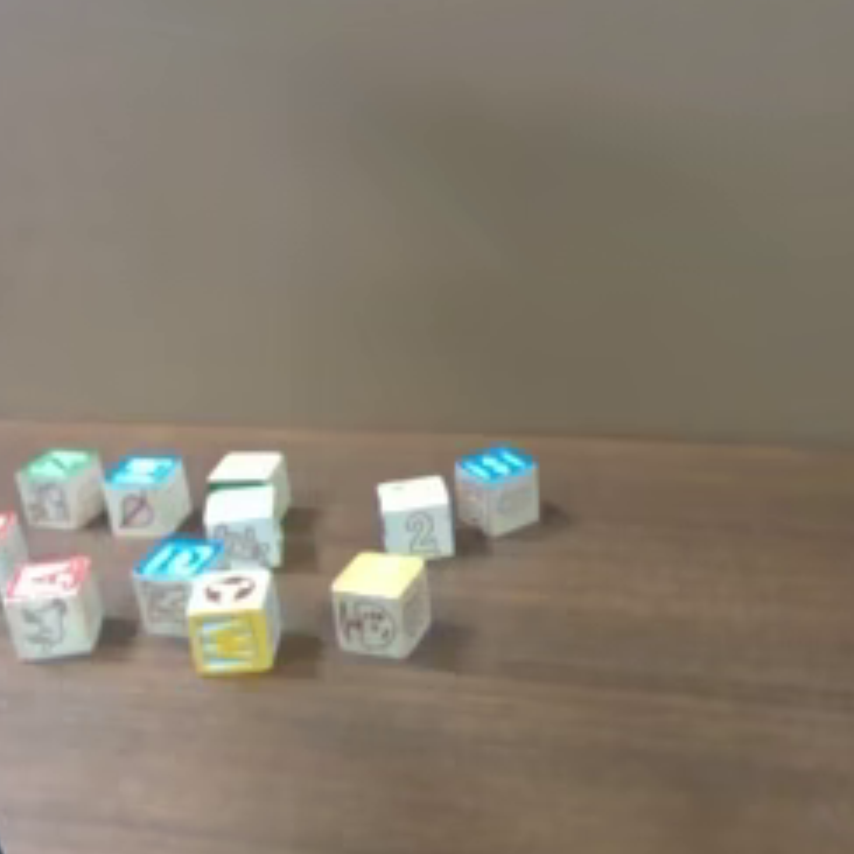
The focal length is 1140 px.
the white wooden cube at pixel (x=50, y=603) width across (centimetres) = 3.8
